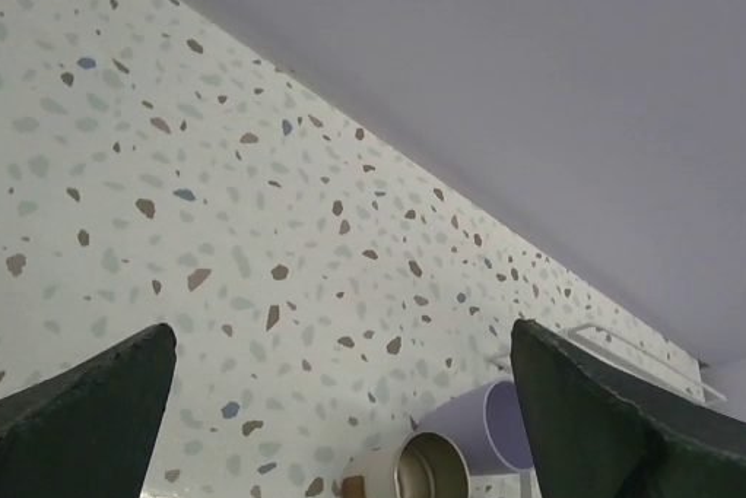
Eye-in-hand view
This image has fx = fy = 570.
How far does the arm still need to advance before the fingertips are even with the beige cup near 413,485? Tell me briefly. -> The beige cup near 413,485: 88mm.
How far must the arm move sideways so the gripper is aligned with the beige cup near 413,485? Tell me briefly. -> 42mm to the right or so.
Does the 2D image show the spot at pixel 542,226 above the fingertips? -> Yes.
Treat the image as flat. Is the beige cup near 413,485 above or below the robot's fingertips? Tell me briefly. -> In the image, the beige cup near 413,485 is below the robot's fingertips.
